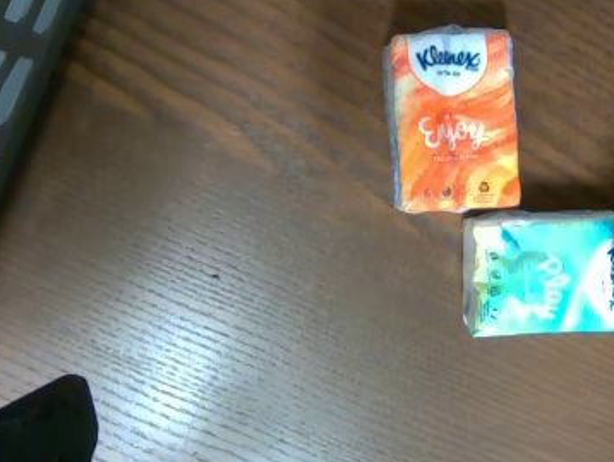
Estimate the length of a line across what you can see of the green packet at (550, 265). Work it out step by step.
Physical size ≈ 5.1 cm
Edge pixels: (550, 213), (550, 332)
Apparent size = 332 - 213 = 119 px
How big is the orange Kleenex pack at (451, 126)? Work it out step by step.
Physical size ≈ 7.6 cm
Edge pixels: (446, 28), (457, 211)
Apparent size = √((457 - 446)² + (211 - 28)²) = 183 px
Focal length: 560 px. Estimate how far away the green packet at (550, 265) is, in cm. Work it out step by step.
Depth = focal length × physical size / apparent size = 560 × 5.1 / 119 = 24.0 cm
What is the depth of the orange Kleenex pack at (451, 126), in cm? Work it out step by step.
Depth = focal length × physical size / apparent size = 560 × 7.6 / 183 = 23.3 cm
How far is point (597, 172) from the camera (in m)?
0.268
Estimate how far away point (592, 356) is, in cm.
27.7
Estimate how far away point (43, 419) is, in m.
0.082
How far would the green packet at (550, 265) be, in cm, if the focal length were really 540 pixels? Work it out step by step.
Depth = focal length × physical size / apparent size = 540 × 5.1 / 119 = 23.1 cm
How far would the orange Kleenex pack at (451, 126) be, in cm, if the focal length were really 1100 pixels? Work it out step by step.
Depth = focal length × physical size / apparent size = 1100 × 7.6 / 183 = 45.7 cm
